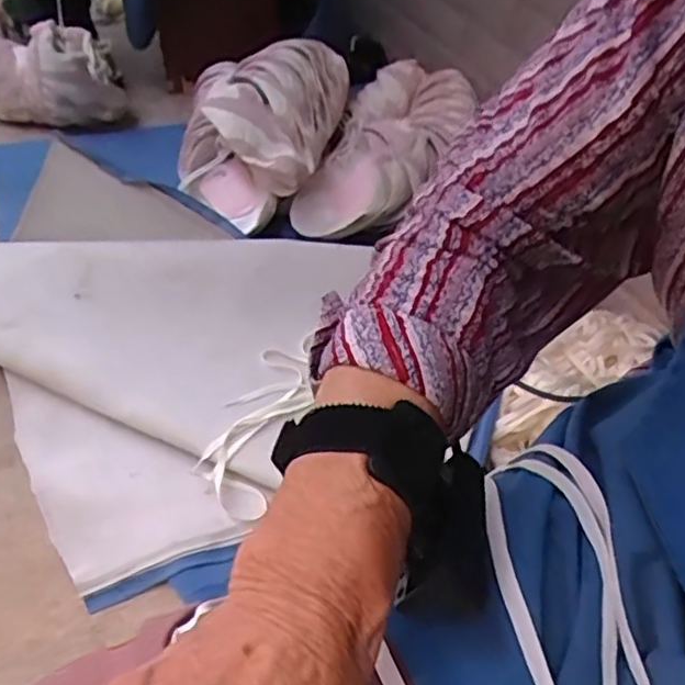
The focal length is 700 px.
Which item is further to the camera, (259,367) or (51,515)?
(259,367)

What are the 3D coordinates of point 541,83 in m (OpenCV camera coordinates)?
(0.079, -0.103, 0.281)

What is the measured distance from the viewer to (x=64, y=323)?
0.910 meters

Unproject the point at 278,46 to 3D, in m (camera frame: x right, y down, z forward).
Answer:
(-0.108, -0.499, 1.188)

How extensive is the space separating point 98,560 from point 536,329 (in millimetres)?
561

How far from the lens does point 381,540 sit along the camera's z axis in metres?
0.236

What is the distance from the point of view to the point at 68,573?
71.8 cm

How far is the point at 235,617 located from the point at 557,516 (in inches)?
7.50

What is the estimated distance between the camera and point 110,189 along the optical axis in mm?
1004

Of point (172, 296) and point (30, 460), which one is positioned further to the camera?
point (172, 296)

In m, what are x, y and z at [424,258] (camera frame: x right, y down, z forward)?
(0.034, -0.035, 0.297)

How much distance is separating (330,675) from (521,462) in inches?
8.69

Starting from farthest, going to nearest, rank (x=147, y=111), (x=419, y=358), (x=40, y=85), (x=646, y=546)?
(x=147, y=111), (x=40, y=85), (x=646, y=546), (x=419, y=358)

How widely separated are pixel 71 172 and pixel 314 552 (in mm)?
858

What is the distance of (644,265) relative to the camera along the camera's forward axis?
31.8cm

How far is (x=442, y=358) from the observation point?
0.915 feet

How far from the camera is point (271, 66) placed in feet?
3.721

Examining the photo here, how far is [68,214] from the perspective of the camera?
3.256 feet

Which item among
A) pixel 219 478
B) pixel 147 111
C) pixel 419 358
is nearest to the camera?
pixel 419 358

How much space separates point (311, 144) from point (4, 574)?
762 mm

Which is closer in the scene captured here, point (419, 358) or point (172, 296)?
point (419, 358)

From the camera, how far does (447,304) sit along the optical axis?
28.9 cm

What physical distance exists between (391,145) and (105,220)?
46.1 centimetres
